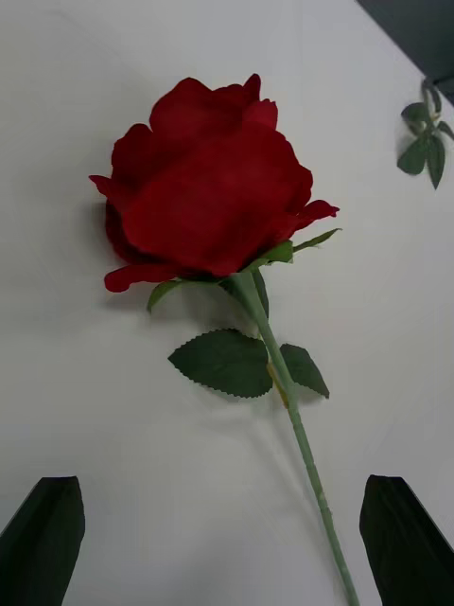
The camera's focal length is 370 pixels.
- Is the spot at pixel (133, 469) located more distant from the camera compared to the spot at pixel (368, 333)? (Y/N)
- N.
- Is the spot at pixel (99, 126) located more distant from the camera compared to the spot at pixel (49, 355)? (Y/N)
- Y.
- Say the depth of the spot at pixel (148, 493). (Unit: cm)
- Looks like 15.4 centimetres.
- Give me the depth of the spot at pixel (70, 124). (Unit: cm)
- Depth: 14.8 centimetres.
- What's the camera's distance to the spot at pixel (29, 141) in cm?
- Depth: 13.7 centimetres.
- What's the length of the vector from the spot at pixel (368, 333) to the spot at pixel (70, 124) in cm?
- 23.9 centimetres or so.
